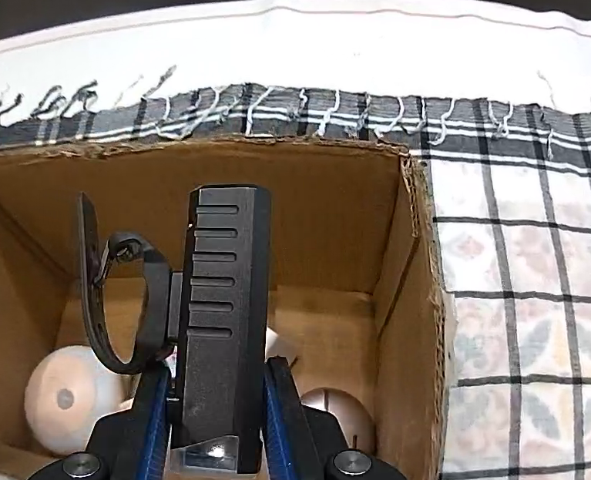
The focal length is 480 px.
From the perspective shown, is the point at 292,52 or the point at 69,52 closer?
the point at 292,52

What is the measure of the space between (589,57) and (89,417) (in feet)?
1.955

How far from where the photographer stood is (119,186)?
8.67 inches

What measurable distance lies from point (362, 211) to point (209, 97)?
257 millimetres

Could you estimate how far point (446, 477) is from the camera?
10.04 inches

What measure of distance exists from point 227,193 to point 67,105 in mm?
416

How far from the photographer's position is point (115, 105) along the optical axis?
1.422ft

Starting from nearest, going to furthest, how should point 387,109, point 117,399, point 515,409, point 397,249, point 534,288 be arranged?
point 397,249
point 117,399
point 515,409
point 534,288
point 387,109

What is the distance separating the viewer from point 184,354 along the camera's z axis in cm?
10.3

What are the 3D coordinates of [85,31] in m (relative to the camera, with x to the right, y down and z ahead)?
(-0.256, -0.270, 0.519)

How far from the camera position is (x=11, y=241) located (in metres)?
0.251

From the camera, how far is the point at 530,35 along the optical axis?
463mm

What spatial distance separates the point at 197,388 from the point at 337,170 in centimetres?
12.5

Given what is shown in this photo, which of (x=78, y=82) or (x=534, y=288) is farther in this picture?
(x=78, y=82)

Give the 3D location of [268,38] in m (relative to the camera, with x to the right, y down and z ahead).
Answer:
(-0.023, -0.213, 0.472)

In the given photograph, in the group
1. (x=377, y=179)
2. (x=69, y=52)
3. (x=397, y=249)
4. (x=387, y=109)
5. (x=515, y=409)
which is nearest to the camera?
(x=377, y=179)

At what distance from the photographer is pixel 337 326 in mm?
298

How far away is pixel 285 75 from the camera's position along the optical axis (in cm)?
43.7

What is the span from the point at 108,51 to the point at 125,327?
35.1 centimetres

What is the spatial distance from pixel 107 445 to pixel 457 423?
0.815 ft

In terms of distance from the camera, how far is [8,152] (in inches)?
8.03

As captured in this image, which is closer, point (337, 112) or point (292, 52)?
point (337, 112)

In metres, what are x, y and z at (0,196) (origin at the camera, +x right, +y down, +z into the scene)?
(-0.165, -0.026, 0.230)
